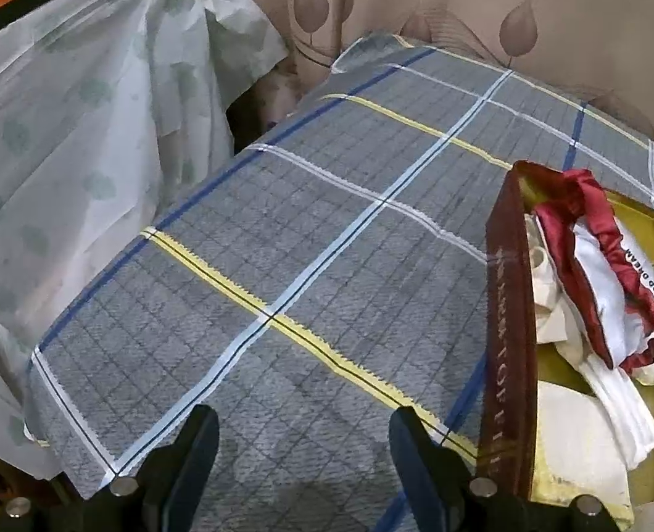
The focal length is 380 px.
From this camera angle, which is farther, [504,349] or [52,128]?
[52,128]

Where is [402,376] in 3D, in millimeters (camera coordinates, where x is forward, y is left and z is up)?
(169, -36, -51)

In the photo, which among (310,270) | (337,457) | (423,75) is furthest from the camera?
(423,75)

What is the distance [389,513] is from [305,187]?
0.652ft

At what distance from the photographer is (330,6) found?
412 mm

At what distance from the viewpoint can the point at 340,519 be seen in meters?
0.127

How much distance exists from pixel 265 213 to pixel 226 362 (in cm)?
10.1

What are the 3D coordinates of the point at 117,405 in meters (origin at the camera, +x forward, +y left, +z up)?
(0.155, 0.102, -0.066)

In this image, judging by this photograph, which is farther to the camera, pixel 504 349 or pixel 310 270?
pixel 310 270

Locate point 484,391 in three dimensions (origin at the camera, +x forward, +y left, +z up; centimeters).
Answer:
(16.4, -7.7, -5.8)

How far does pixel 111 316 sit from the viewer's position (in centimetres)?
18.7

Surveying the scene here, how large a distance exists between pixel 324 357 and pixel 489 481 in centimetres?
11.0

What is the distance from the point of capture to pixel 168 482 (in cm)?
7.0

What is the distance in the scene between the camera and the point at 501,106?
1.123 ft

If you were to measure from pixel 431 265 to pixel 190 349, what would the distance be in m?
0.139

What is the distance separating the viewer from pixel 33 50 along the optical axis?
352 mm

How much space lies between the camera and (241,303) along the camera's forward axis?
19.3 centimetres

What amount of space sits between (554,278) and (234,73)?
0.718 metres

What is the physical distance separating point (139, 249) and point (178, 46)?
0.509 metres

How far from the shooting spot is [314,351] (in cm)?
17.7

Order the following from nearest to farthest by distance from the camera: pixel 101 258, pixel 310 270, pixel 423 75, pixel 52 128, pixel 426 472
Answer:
pixel 426 472, pixel 310 270, pixel 423 75, pixel 52 128, pixel 101 258

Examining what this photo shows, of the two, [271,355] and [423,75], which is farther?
[423,75]

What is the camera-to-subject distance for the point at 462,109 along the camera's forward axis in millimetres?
331
